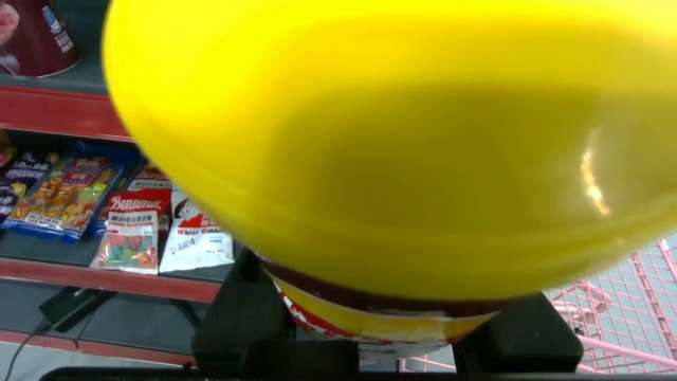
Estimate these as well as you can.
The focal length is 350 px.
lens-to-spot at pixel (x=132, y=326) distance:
1000 mm
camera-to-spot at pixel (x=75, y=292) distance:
985 mm
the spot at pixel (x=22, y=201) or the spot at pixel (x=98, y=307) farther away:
the spot at pixel (x=98, y=307)
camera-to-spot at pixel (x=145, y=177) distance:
750 mm
